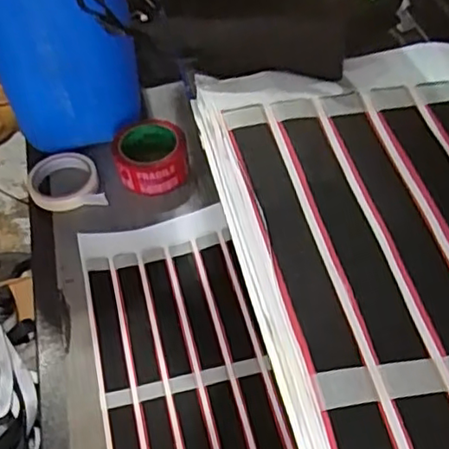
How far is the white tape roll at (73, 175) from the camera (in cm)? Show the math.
Edges: (26, 182), (100, 182)
Actual size ≈ 10.0 cm
Size in pixels = 100 - 26 = 74 px
Focal length ≈ 600 px
Distance = focal length · actual size / size in pixels = 600 · 10.0 / 74 = 81.1 cm
